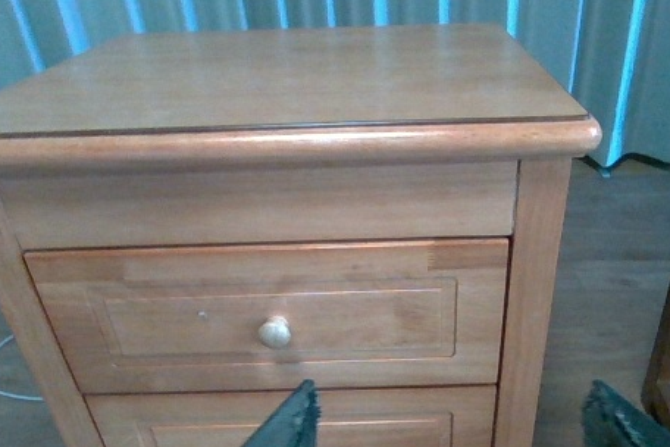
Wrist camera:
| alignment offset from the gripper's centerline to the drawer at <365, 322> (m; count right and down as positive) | [-0.032, 0.213] |
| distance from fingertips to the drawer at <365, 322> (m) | 0.381 |
